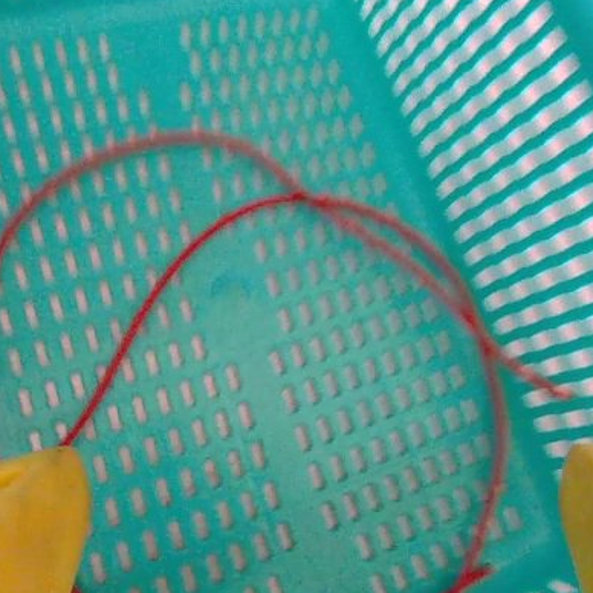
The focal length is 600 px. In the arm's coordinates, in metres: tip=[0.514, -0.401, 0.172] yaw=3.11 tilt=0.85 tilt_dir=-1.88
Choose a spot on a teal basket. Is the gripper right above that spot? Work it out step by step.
Teal basket: at (285, 447)
Spot straight below the gripper: (214, 482)
Offset right in the picture ≈ 0.026 m
Offset up in the picture ≈ 0.012 m
Picture right, in the arm's axes = (cos(yaw), sin(yaw)) = (cos(3.11), sin(3.11)) = (-1.000, 0.032)
Picture up, in the arm's axes = (-sin(yaw), cos(yaw)) = (-0.032, -1.000)
Move = offset right × picture right + offset up × picture up = 0.026 × (-1.000, 0.032) + 0.012 × (-0.032, -1.000) = (-0.026, -0.011) m
New position = tip + move = (0.514, -0.401) + (-0.026, -0.011) = (0.488, -0.412) m
Length of the move = √((-0.026)² + (-0.011)²) = 0.028 m
Lined up (within 0.02 m)? 0.028 ≥ 0.02, so no
